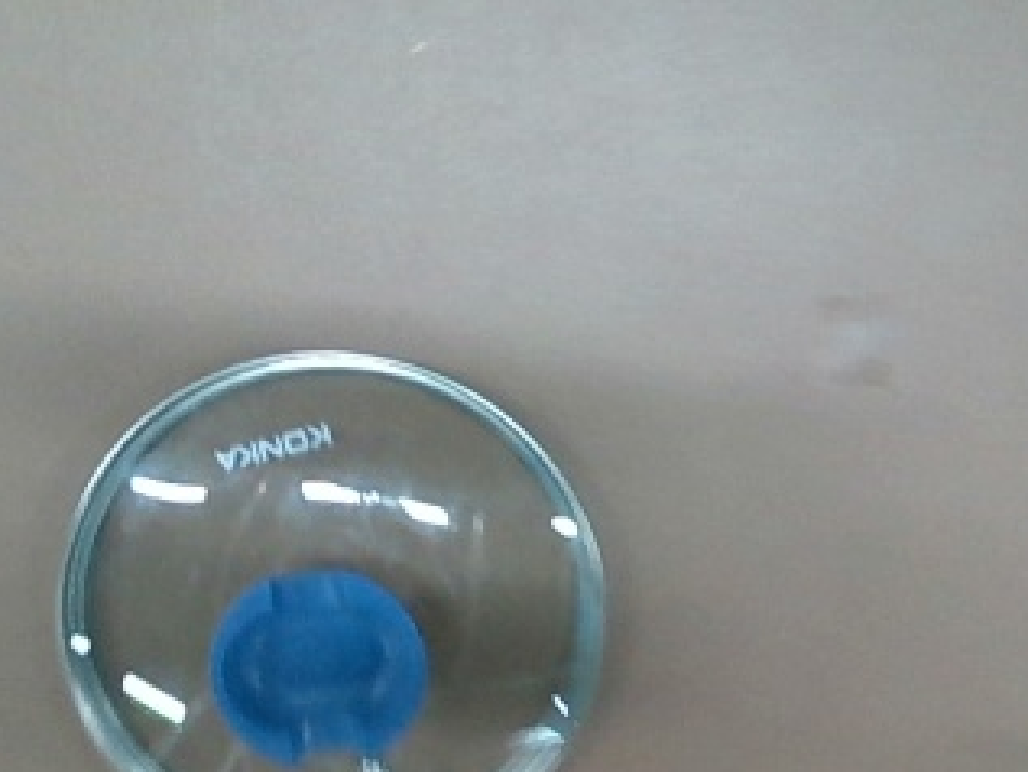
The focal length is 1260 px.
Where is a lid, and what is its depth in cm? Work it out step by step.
Pixel: (332, 579)
Edges: (59, 613), (601, 613)
Apparent size = 601 - 59 = 542 px
Physical size: about 17.8 cm
Distance = focal length * physical size / apparent size = 1260 * 17.8 / 542 = 41.4 cm
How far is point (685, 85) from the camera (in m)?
0.389
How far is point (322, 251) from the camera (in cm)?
39.3
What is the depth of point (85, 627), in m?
0.412
